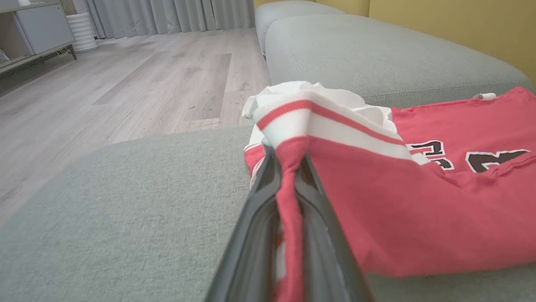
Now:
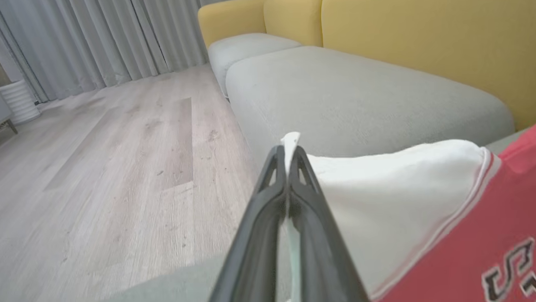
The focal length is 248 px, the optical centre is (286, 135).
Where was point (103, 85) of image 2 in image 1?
[155, 31]
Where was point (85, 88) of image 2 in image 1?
[139, 32]
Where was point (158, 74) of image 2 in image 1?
[205, 30]
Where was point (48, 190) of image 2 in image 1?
[96, 105]
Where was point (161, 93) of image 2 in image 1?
[205, 46]
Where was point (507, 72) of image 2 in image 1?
out of view
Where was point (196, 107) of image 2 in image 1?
[235, 62]
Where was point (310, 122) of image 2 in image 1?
[331, 62]
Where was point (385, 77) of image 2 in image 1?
[416, 41]
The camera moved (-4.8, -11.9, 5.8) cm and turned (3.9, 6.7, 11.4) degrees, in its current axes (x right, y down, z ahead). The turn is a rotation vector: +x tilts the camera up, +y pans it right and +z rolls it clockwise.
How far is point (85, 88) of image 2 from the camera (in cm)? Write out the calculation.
In image 1: (139, 32)
Lens distortion: too large to triangulate
Estimated depth ≈ 286.8 cm
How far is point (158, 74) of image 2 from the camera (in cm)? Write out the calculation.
In image 1: (205, 30)
Lens distortion: small
Without the rotation = (205, 30) rotated by (-3.9, -6.7, -11.4) degrees = (156, 66)
Parallax in y = 66 - 74 = -8 px, too small to triangulate
Estimated depth ≈ 309.4 cm
